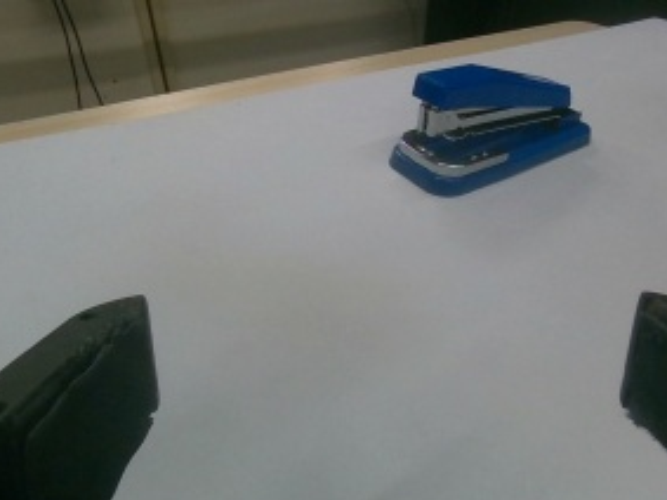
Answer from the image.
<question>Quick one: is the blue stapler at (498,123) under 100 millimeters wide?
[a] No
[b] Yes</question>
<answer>[b] Yes</answer>
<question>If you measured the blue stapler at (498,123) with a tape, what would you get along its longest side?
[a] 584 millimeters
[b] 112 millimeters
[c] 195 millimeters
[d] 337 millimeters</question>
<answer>[b] 112 millimeters</answer>
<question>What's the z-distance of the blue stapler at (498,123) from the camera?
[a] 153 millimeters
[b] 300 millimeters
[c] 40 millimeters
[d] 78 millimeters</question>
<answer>[b] 300 millimeters</answer>
